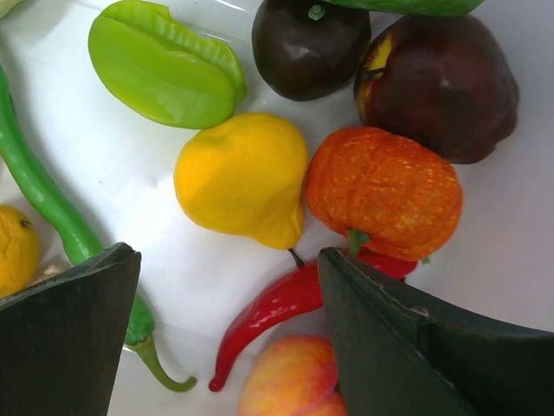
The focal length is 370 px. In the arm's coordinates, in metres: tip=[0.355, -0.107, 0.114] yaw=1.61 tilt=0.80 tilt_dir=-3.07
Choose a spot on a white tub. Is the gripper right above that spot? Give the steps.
White tub: at (130, 178)
Spot straight below the gripper: (231, 235)
Offset right in the image ≈ -0.069 m
Offset up in the image ≈ 0.029 m
Image right, in the arm's axes = (cos(yaw), sin(yaw)) = (cos(1.61), sin(1.61)) = (-0.039, 0.999)
Image up, in the arm's axes = (-sin(yaw), cos(yaw)) = (-0.999, -0.039)
Move = offset right * image right + offset up * image up = -0.069 * (-0.039, 0.999) + 0.029 * (-0.999, -0.039) = (-0.026, -0.070) m
New position = tip + move = (0.355, -0.107) + (-0.026, -0.070) = (0.329, -0.177) m
Length of the move = sqrt((-0.026)^2 + (-0.070)^2) = 0.075 m
Lined up (within 0.02 m)? 0.075 >= 0.02, so no
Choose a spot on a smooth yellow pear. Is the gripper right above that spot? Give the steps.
Smooth yellow pear: at (241, 178)
Spot straight below the gripper: (231, 235)
Offset right in the image ≈ 0.005 m
Offset up in the image ≈ 0.030 m
Image right, in the arm's axes = (cos(yaw), sin(yaw)) = (cos(1.61), sin(1.61)) = (-0.039, 0.999)
Image up, in the arm's axes = (-sin(yaw), cos(yaw)) = (-0.999, -0.039)
Move = offset right * image right + offset up * image up = 0.005 * (-0.039, 0.999) + 0.030 * (-0.999, -0.039) = (-0.030, 0.004) m
New position = tip + move = (0.355, -0.107) + (-0.030, 0.004) = (0.325, -0.103) m
Length of the move = sqrt((-0.030)^2 + 0.004^2) = 0.030 m
Lined up (within 0.02 m)? 0.030 >= 0.02, so no
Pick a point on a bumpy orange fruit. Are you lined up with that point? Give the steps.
Bumpy orange fruit: at (383, 191)
Spot straight below the gripper: (231, 235)
Offset right in the image ≈ 0.073 m
Offset up in the image ≈ 0.023 m
Image right, in the arm's axes = (cos(yaw), sin(yaw)) = (cos(1.61), sin(1.61)) = (-0.039, 0.999)
Image up, in the arm's axes = (-sin(yaw), cos(yaw)) = (-0.999, -0.039)
Move = offset right * image right + offset up * image up = 0.073 * (-0.039, 0.999) + 0.023 * (-0.999, -0.039) = (-0.026, 0.072) m
New position = tip + move = (0.355, -0.107) + (-0.026, 0.072) = (0.329, -0.035) m
Length of the move = sqrt((-0.026)^2 + 0.072^2) = 0.077 m
Lined up (within 0.02 m)? 0.077 >= 0.02, so no
